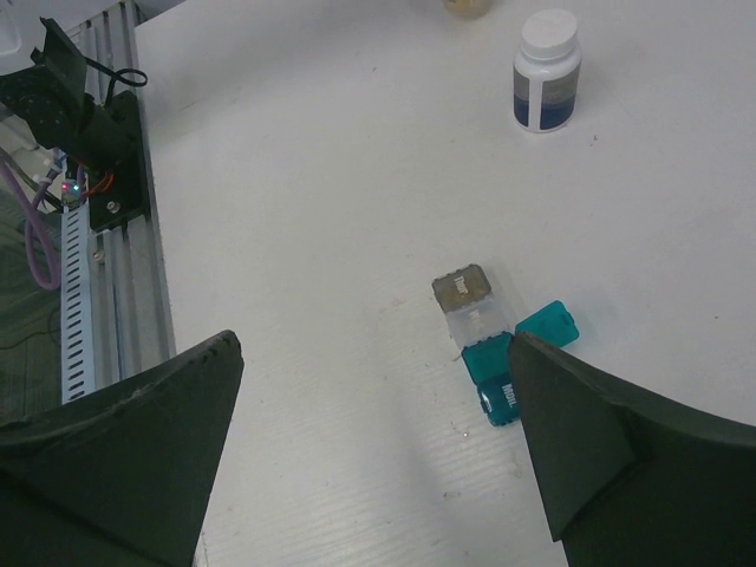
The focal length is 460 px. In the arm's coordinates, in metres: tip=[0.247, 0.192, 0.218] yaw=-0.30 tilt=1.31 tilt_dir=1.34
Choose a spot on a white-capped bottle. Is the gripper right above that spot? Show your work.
White-capped bottle: pixel (549, 56)
Going straight down, the gripper lands at: (450, 423)
Error right in the image ≈ 0.097 m
Error up in the image ≈ 0.246 m
Image right, in the arm's axes = (cos(yaw), sin(yaw)) = (cos(-0.30), sin(-0.30)) = (0.955, -0.296)
Image up, in the arm's axes = (-sin(yaw), cos(yaw)) = (0.296, 0.955)
Move = error right × image right + error up × image up = 0.097 × (0.955, -0.296) + 0.246 × (0.296, 0.955) = (0.165, 0.206) m
Target = tip + move = (0.247, 0.192) + (0.165, 0.206) = (0.412, 0.398) m
Distance to move = √(0.165² + 0.206²) = 0.264 m
Lined up (within 0.02 m)? 0.264 ≥ 0.02, so no
